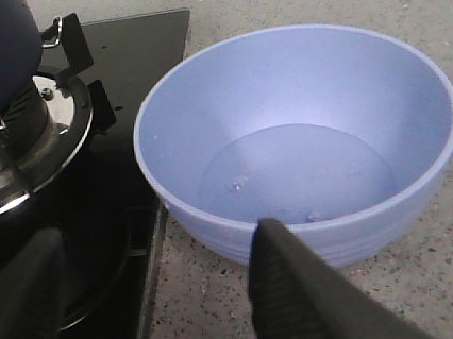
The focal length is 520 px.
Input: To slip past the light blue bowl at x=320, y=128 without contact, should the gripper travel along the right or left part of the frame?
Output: left
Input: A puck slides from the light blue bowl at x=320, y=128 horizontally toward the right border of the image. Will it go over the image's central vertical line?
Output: no
